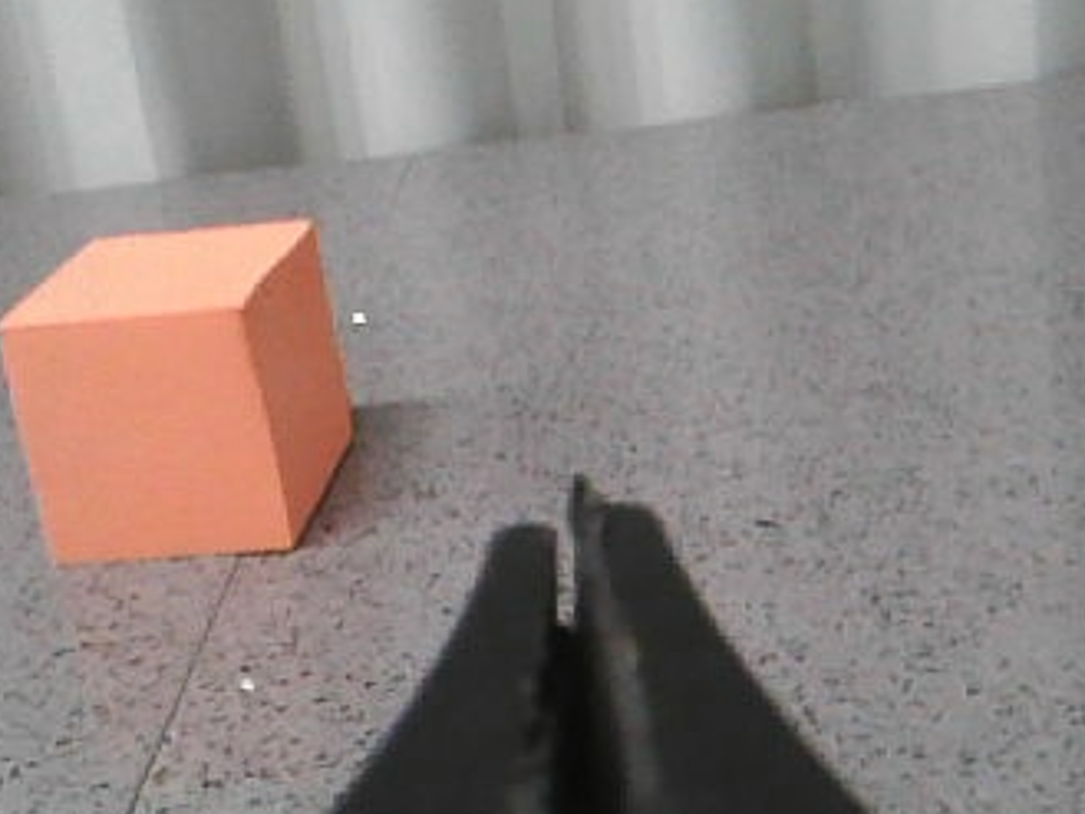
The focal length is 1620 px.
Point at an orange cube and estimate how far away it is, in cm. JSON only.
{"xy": [173, 364], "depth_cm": 37.3}
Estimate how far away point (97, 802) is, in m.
0.301
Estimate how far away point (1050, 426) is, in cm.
39.2
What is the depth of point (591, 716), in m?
0.090
